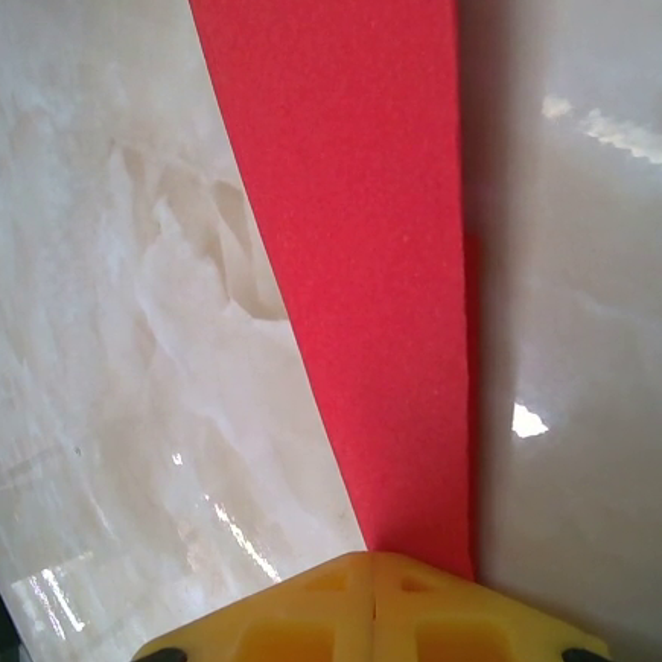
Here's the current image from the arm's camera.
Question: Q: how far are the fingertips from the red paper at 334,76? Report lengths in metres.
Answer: 0.073 m from the fingertips.

